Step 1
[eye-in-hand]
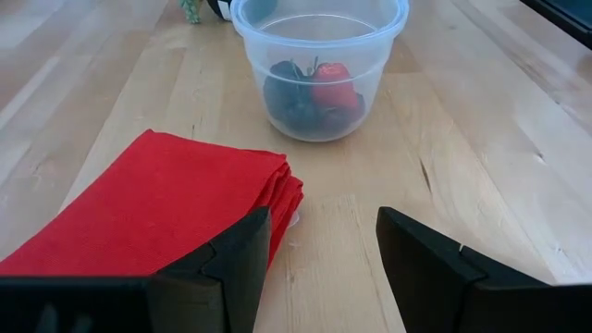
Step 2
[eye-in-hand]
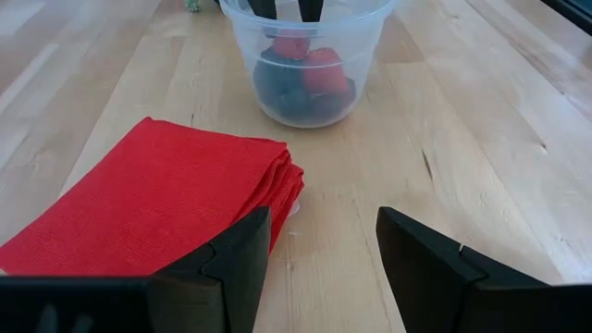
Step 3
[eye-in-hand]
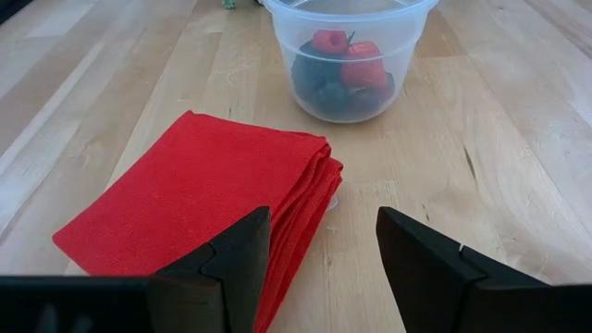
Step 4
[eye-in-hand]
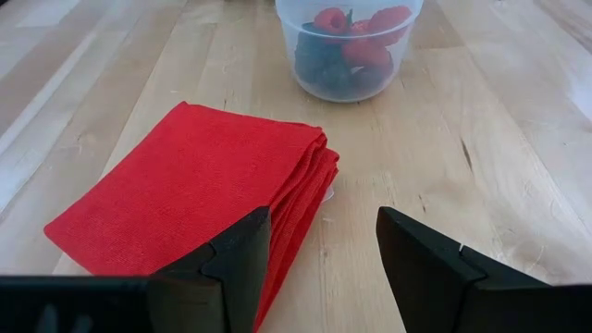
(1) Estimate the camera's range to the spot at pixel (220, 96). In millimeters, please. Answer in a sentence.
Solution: The camera sees the spot at pixel (220, 96) at a depth of 241 millimetres.
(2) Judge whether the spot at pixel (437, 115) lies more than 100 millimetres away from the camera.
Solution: Yes
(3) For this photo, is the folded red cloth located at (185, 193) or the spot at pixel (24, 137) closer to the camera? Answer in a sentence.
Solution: Comparing how far the folded red cloth located at (185, 193) and the spot at pixel (24, 137) are from the camera, the nearer is the folded red cloth located at (185, 193).
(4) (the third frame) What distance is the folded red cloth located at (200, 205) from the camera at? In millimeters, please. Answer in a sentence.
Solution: The folded red cloth located at (200, 205) is at a depth of 146 millimetres.
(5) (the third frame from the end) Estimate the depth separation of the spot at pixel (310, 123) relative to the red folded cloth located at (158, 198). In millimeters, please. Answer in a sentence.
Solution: The front-to-back separation from the red folded cloth located at (158, 198) back to the spot at pixel (310, 123) is 65 millimetres.
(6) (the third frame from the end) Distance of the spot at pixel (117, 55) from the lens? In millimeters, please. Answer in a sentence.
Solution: The distance between the lens and the spot at pixel (117, 55) is 293 millimetres.
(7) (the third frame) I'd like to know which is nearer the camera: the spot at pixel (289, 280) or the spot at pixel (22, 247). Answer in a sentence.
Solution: The nearer to the camera, of the spot at pixel (289, 280) and the spot at pixel (22, 247), is the spot at pixel (289, 280).
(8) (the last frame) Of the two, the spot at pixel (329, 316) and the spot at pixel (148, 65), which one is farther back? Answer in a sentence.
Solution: As for the spot at pixel (329, 316) and the spot at pixel (148, 65), the farther away is the spot at pixel (148, 65).
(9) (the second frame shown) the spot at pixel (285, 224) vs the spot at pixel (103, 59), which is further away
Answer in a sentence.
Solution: Of the spot at pixel (285, 224) and the spot at pixel (103, 59), the one sitting further away is the spot at pixel (103, 59).
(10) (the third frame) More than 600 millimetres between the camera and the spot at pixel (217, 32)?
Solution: No
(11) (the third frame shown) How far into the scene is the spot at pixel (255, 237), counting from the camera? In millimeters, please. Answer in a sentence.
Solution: The camera sees the spot at pixel (255, 237) at a depth of 82 millimetres.
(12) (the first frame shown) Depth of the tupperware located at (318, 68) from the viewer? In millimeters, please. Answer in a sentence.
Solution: The depth of the tupperware located at (318, 68) is 167 millimetres.
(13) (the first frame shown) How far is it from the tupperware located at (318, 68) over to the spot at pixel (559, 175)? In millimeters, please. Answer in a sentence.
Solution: The direct distance between the tupperware located at (318, 68) and the spot at pixel (559, 175) works out to 182 millimetres.
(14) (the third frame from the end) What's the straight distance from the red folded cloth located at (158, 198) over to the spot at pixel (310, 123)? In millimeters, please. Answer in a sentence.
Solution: The direct distance between the red folded cloth located at (158, 198) and the spot at pixel (310, 123) works out to 112 millimetres.
